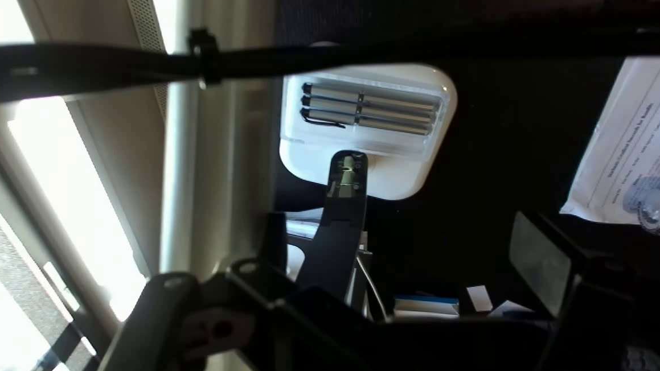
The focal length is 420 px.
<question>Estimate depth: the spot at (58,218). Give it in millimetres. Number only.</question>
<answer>593</answer>
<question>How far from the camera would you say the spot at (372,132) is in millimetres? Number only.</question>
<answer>451</answer>
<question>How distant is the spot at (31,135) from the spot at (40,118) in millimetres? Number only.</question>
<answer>36</answer>
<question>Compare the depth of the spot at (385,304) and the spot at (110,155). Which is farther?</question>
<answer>spot at (385,304)</answer>
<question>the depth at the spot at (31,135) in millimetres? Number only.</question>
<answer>501</answer>
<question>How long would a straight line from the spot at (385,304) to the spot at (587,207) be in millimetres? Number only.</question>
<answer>312</answer>
